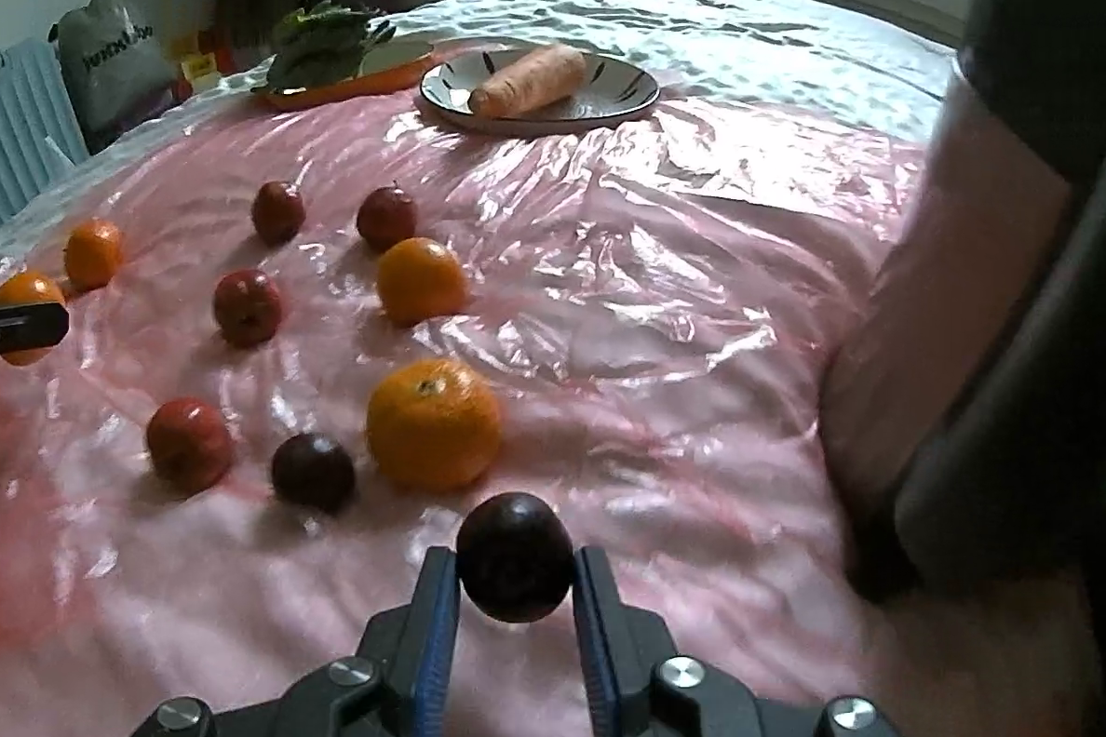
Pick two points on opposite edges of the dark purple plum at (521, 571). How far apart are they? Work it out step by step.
Actual span ≈ 2.9 cm
Edge pixels: (485, 500), (544, 617)
Span in pixels = √((544 - 485)² + (617 - 500)²) = 131 px
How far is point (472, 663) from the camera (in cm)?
13.8
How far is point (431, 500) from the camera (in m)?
0.175
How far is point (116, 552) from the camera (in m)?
0.154
